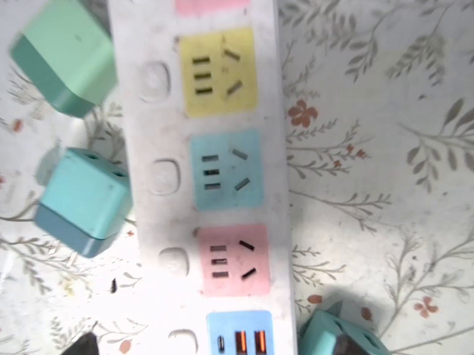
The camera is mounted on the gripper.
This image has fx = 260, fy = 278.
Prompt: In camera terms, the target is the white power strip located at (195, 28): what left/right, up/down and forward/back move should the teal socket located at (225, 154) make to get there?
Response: left by 0.5 in, up by 2.1 in, back by 0.2 in

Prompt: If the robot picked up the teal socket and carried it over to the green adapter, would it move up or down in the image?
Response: up

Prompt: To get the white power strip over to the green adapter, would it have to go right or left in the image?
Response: left

